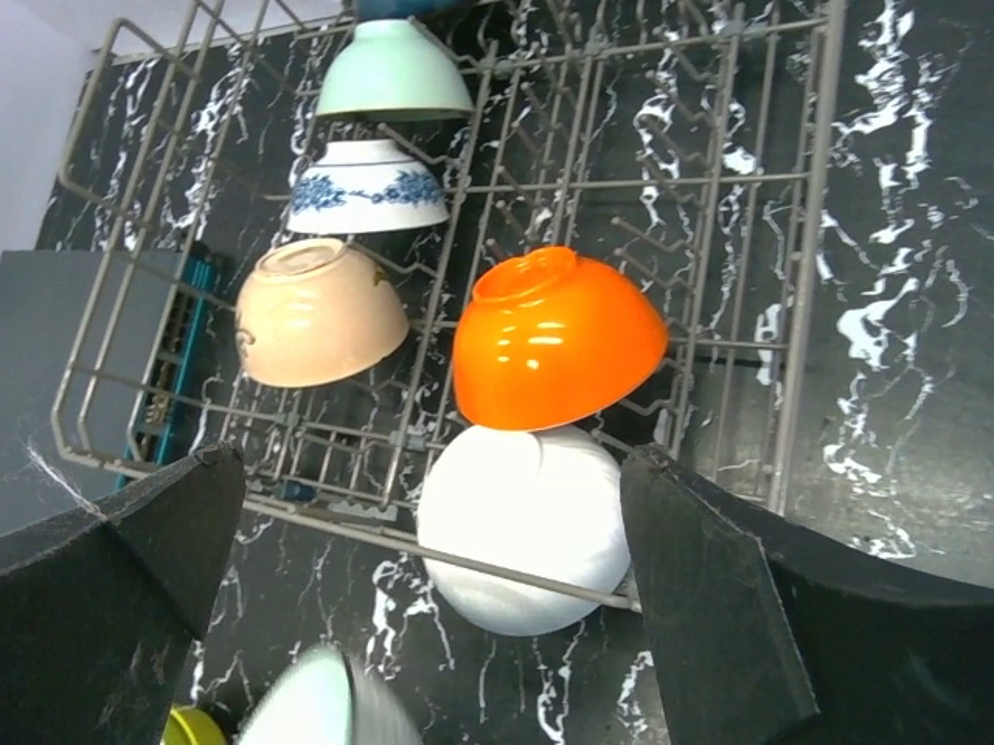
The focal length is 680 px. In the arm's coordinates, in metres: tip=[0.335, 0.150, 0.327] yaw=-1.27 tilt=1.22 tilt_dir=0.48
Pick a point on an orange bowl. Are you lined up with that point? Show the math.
Orange bowl: at (559, 348)
Where the gripper would land if it went straight down: (674, 539)
Error right in the image ≈ -0.018 m
Error up in the image ≈ 0.080 m
Image right, in the arm's axes = (cos(yaw), sin(yaw)) = (cos(-1.27), sin(-1.27)) = (0.296, -0.955)
Image up, in the arm's axes = (-sin(yaw), cos(yaw)) = (0.955, 0.296)
Move = error right * image right + error up * image up = -0.018 * (0.296, -0.955) + 0.080 * (0.955, 0.296) = (0.071, 0.041) m
Target = tip + move = (0.335, 0.150) + (0.071, 0.041) = (0.406, 0.191) m
Distance to move = sqrt(0.071^2 + 0.041^2) = 0.082 m
Lined up (within 0.02 m)? 0.082 >= 0.02, so no
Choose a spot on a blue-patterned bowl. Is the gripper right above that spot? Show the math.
Blue-patterned bowl: at (367, 190)
Where the gripper would land if it went straight down: (674, 539)
Error right in the image ≈ -0.151 m
Error up in the image ≈ 0.223 m
Image right, in the arm's axes = (cos(yaw), sin(yaw)) = (cos(-1.27), sin(-1.27)) = (0.296, -0.955)
Image up, in the arm's axes = (-sin(yaw), cos(yaw)) = (0.955, 0.296)
Move = error right * image right + error up * image up = -0.151 * (0.296, -0.955) + 0.223 * (0.955, 0.296) = (0.168, 0.210) m
Target = tip + move = (0.335, 0.150) + (0.168, 0.210) = (0.503, 0.360) m
Distance to move = sqrt(0.168^2 + 0.210^2) = 0.269 m
Lined up (within 0.02 m)? 0.269 >= 0.02, so no
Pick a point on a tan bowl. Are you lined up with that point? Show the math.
Tan bowl: at (322, 317)
Where the gripper would land if it went straight down: (674, 539)
Error right in the image ≈ -0.170 m
Error up in the image ≈ 0.131 m
Image right, in the arm's axes = (cos(yaw), sin(yaw)) = (cos(-1.27), sin(-1.27)) = (0.296, -0.955)
Image up, in the arm's axes = (-sin(yaw), cos(yaw)) = (0.955, 0.296)
Move = error right * image right + error up * image up = -0.170 * (0.296, -0.955) + 0.131 * (0.955, 0.296) = (0.075, 0.201) m
Target = tip + move = (0.335, 0.150) + (0.075, 0.201) = (0.410, 0.351) m
Distance to move = sqrt(0.075^2 + 0.201^2) = 0.215 m
Lined up (within 0.02 m)? 0.215 >= 0.02, so no
